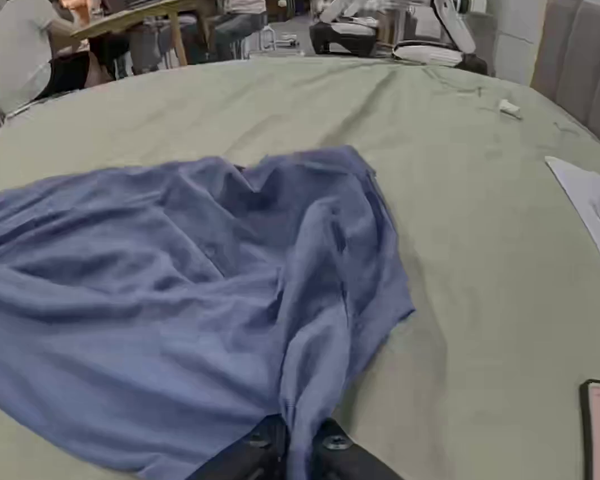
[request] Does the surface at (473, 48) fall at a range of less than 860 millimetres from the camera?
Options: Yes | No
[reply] No
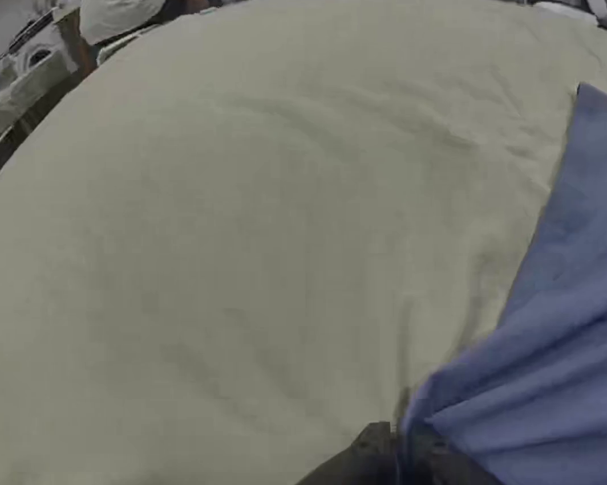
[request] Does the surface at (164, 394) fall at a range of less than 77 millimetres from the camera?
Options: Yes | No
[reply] No
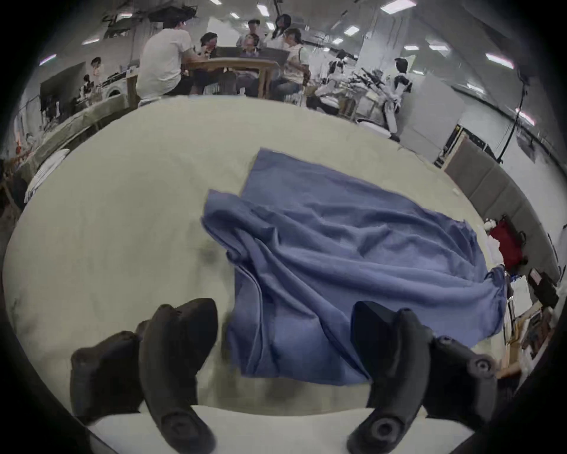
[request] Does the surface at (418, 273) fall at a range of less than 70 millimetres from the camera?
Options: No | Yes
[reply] No
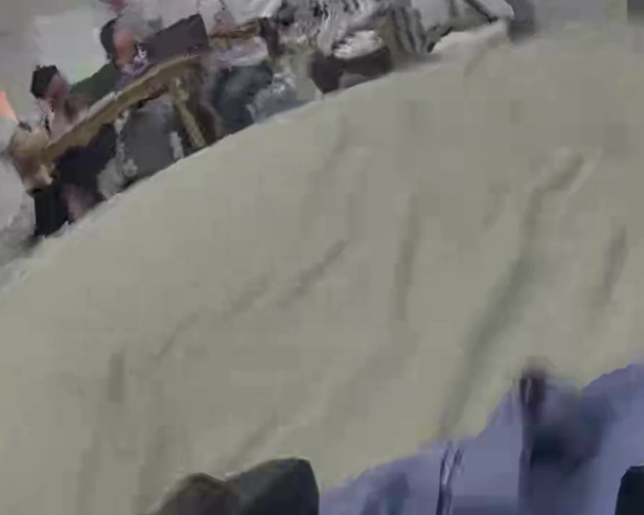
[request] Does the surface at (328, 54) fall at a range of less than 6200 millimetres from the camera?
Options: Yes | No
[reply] Yes
